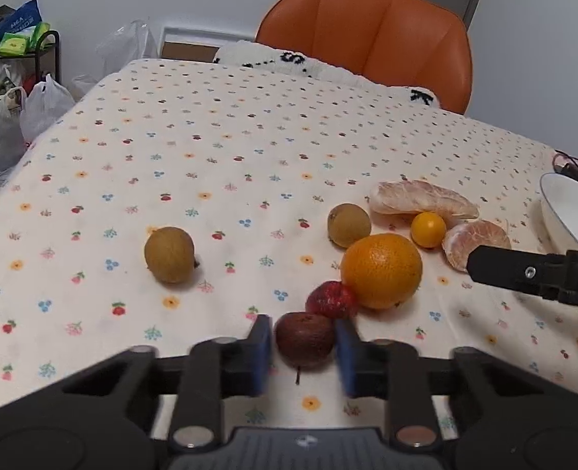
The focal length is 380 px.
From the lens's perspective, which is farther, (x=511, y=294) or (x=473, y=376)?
(x=511, y=294)

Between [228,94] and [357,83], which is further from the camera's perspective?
[357,83]

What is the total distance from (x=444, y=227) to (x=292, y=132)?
167mm

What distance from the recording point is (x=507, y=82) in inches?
50.26

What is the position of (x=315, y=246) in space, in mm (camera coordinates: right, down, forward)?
(16, 7, 229)

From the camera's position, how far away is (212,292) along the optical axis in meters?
0.185

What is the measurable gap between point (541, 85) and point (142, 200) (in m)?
1.436

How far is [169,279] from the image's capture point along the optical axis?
177 millimetres

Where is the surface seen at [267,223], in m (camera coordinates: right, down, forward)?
(-0.013, -0.007, 0.234)

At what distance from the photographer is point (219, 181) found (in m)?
0.257

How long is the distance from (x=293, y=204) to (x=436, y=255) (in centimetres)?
10.4

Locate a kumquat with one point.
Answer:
[428, 229]

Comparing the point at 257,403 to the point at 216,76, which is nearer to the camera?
the point at 257,403

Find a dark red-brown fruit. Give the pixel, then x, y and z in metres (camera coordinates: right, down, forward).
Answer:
(305, 339), at (0.006, 0.041, 0.145)

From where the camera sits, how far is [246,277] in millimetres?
198

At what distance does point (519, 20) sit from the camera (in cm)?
116.5

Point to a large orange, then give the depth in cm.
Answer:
(381, 272), 17.6 cm

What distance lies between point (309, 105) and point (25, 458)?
16.17 inches

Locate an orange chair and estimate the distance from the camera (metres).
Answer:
(371, 36), 0.772 metres

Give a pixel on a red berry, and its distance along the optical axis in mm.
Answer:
(331, 300), 171 mm

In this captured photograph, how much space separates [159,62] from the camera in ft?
1.416

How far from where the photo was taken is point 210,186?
251mm
